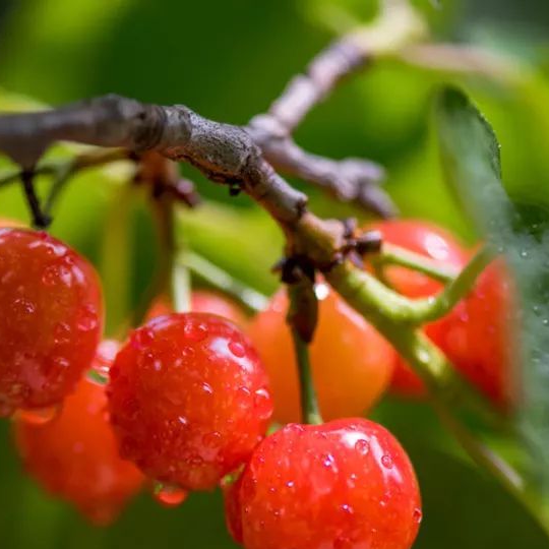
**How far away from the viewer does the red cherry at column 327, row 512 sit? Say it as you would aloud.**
Eighteen centimetres

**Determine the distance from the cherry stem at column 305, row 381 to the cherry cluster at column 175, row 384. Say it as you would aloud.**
Two centimetres

